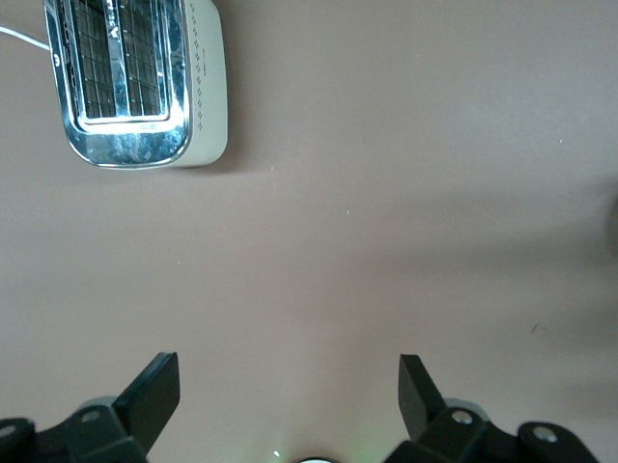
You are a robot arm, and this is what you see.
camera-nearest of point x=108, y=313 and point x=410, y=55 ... Point x=410, y=55.
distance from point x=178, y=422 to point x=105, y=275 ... 0.305 m.
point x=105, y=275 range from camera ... 0.641 m.
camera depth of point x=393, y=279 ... 0.618 m.
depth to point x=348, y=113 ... 0.569 m.
